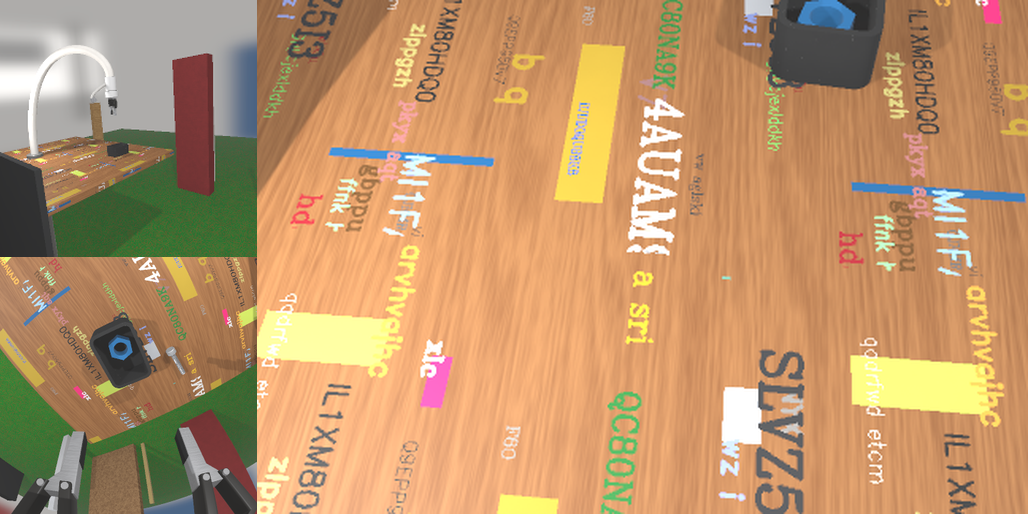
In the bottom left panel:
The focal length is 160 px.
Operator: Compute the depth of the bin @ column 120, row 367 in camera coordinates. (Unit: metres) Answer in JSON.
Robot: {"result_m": 0.322}
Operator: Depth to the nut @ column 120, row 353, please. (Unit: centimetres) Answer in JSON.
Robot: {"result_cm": 29.3}
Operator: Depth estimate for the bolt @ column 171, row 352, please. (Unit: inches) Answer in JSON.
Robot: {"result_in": 11.7}
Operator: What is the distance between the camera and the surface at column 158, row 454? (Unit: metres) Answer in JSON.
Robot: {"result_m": 1.968}
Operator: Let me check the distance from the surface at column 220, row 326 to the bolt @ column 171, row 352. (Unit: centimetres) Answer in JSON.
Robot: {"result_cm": 13.1}
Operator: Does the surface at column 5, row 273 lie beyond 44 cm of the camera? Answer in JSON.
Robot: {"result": false}
